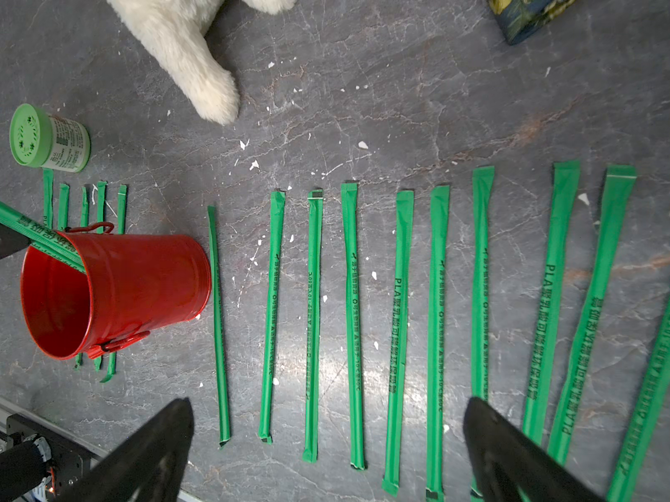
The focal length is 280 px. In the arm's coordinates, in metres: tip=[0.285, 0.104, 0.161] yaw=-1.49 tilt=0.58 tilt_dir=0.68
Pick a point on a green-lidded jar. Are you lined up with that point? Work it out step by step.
Green-lidded jar: pixel (47, 139)
Where the gripper would land: (396, 318)
Error right in the image ≈ -0.392 m
Error up in the image ≈ 0.173 m
Image right, in the arm's axes = (cos(yaw), sin(yaw)) = (cos(-1.49), sin(-1.49)) = (0.081, -0.997)
Image up, in the arm's axes = (-sin(yaw), cos(yaw)) = (0.997, 0.081)
Move = error right × image right + error up × image up = -0.392 × (0.081, -0.997) + 0.173 × (0.997, 0.081) = (0.141, 0.405) m
New position = tip + move = (0.285, 0.104) + (0.141, 0.405) = (0.426, 0.509) m
Length of the move = √(0.141² + 0.405²) = 0.429 m
Lined up (within 0.02 m)? 0.429 ≥ 0.02, so no
